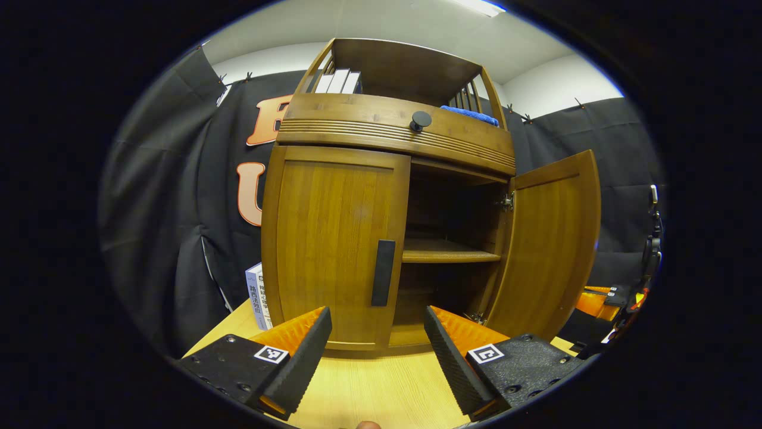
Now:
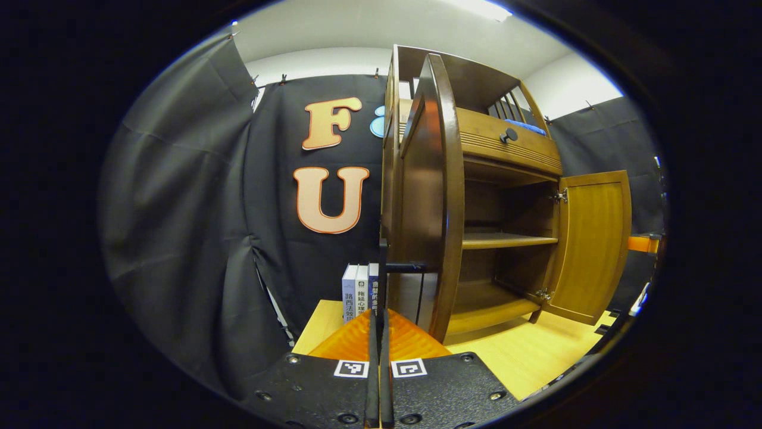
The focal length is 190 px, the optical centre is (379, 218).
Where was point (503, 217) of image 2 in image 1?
[449, 221]
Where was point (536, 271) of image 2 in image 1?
[473, 295]
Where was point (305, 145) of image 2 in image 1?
[248, 141]
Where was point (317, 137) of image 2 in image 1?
[260, 133]
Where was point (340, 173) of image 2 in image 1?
hidden
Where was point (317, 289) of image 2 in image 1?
hidden
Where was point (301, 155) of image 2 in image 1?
[245, 151]
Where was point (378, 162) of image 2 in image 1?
hidden
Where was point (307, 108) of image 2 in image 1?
[258, 105]
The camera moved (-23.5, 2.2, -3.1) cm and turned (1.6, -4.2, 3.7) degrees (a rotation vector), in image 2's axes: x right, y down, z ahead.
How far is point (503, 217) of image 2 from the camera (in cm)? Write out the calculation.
Match in image 1: (449, 221)
Lens distortion: too large to triangulate
Depth by eye ≈ 74.0 cm
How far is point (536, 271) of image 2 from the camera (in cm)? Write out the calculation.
Match in image 1: (473, 295)
Lens distortion: too large to triangulate
Depth by eye ≈ 50.3 cm
